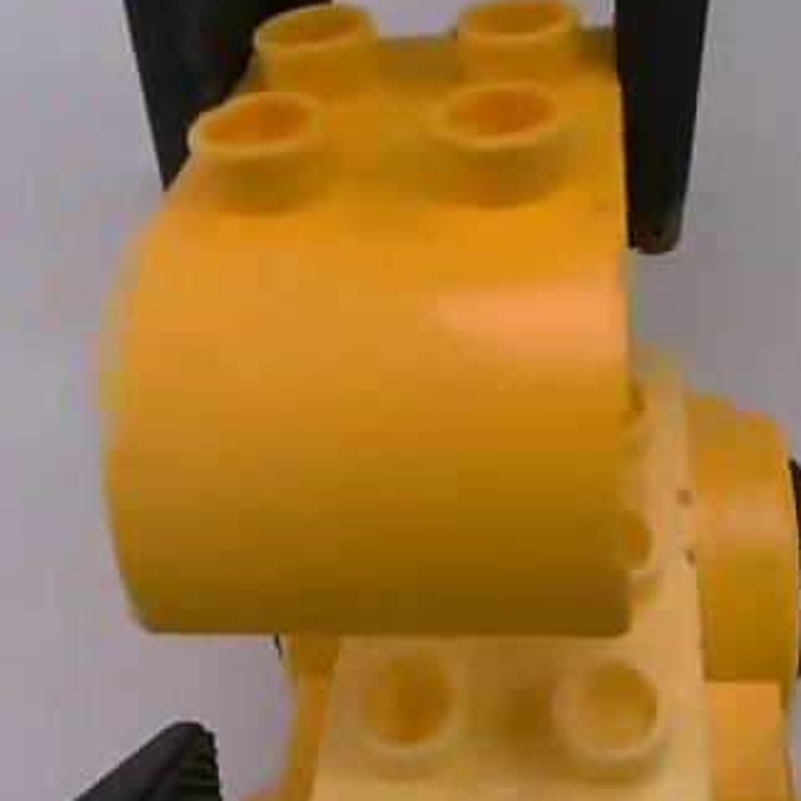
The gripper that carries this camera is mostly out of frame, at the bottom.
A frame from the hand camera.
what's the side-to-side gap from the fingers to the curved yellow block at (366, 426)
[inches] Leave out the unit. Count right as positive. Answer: -0.4
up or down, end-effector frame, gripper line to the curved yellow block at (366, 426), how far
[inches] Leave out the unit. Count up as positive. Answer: +1.9
